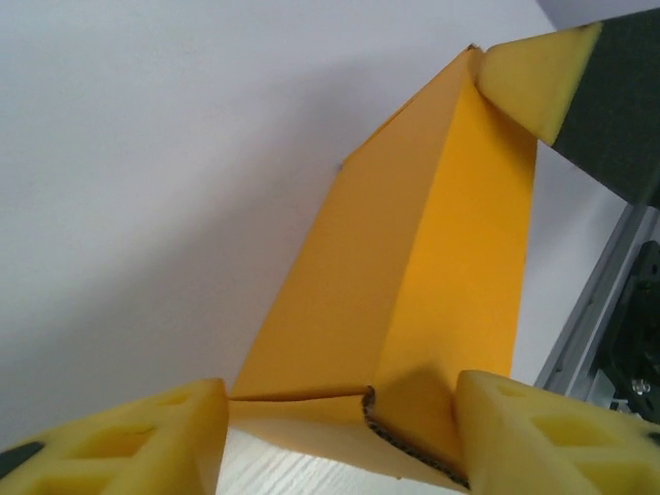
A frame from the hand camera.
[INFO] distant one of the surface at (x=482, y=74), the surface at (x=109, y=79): The surface at (x=109, y=79)
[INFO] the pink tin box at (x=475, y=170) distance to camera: Not in view
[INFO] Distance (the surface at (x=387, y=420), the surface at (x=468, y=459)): 19 millimeters
